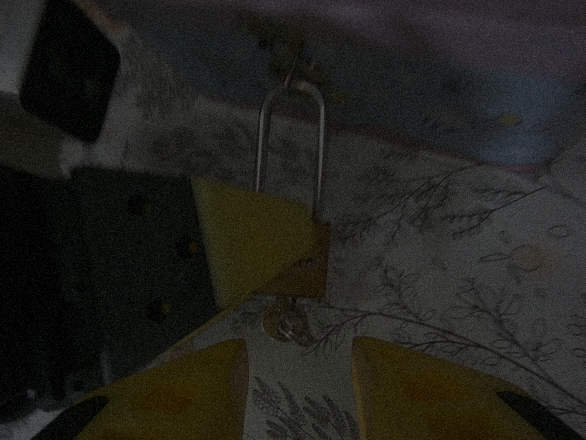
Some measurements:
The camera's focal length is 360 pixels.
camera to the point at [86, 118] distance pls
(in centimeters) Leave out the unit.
13.3
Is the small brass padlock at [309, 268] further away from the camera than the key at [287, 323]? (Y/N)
N.
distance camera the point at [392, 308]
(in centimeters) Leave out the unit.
13.2
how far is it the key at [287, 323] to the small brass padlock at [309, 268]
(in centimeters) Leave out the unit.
3.3
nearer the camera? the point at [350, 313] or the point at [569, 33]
point at [569, 33]
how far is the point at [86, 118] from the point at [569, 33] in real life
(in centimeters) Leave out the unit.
14.6
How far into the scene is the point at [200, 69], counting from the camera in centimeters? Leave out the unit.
14.8
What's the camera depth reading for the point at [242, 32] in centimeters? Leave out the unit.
11.0
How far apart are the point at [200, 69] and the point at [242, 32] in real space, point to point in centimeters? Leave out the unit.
4.5
